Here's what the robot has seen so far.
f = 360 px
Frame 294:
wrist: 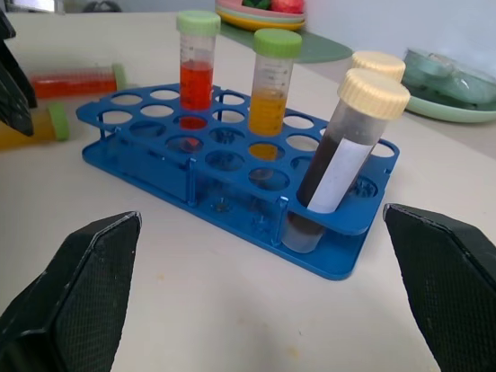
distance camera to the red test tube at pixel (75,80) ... 40.3cm.
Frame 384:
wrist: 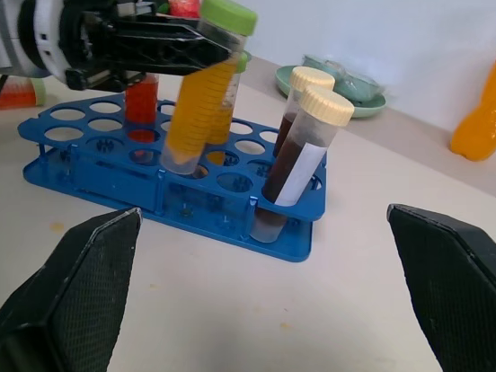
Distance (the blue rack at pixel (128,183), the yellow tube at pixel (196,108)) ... 7.6cm.
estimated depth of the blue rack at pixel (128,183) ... 26.4cm.
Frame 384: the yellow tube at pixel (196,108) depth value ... 24.8cm.
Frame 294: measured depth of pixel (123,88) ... 42.8cm.
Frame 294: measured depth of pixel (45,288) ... 6.0cm.
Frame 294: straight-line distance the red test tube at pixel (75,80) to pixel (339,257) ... 35.0cm.
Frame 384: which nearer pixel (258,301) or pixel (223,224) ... Pixel (258,301).
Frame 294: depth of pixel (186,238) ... 24.4cm.
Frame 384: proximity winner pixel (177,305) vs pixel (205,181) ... Pixel (177,305).
